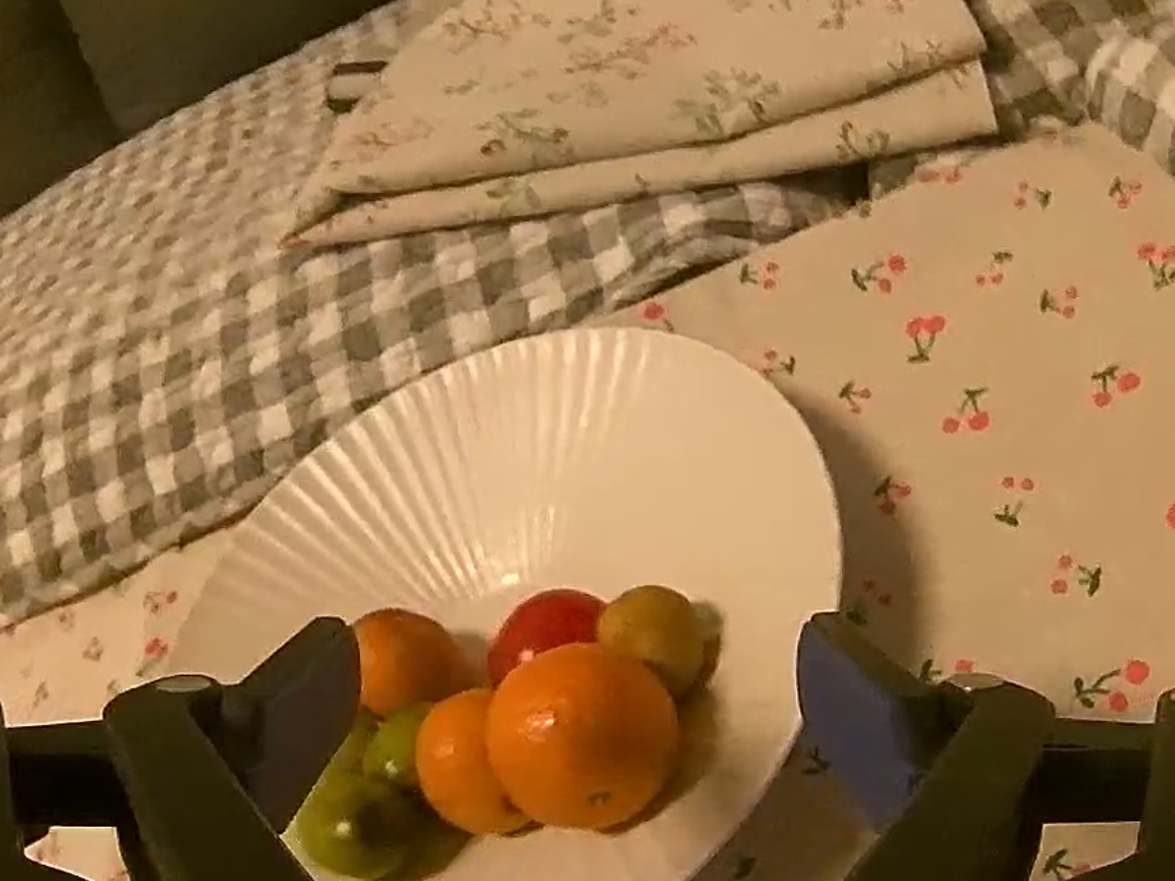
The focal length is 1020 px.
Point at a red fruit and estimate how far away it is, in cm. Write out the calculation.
Pixel: (560, 614)
Edge pixels: (488, 653), (600, 600)
Size in pixels = √((600 − 488)² + (653 − 600)²) = 124 px
Physical size ≈ 3.2 cm
Distance from the camera = focal length × physical size ÷ size in pixels = 1020 × 3.2 ÷ 124 = 26.3 cm
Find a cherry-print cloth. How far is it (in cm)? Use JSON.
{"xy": [1110, 473], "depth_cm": 23.0}
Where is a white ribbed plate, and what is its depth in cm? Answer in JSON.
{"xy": [605, 460], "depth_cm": 30.7}
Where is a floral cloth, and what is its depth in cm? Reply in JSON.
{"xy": [764, 14], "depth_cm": 41.7}
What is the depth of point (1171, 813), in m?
0.064
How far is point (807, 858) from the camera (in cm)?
21.3
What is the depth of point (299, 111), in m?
0.664
